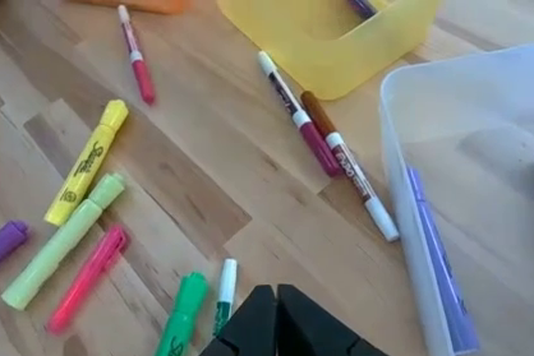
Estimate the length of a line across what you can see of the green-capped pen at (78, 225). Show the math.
Real size ≈ 12.0 cm
Edges: (10, 305), (121, 176)
Size in the image = √((121 - 10)² + (305 - 176)²) = 170 px
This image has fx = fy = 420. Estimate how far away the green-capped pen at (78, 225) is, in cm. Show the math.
Depth = focal length · real size / size in the image = 420 · 12.0 / 170 = 29.6 cm
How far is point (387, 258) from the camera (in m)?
0.263
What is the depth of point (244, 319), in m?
0.082
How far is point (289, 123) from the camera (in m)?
0.322
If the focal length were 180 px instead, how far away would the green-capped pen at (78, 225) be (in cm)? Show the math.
Depth = focal length · real size / size in the image = 180 · 12.0 / 170 = 12.7 cm
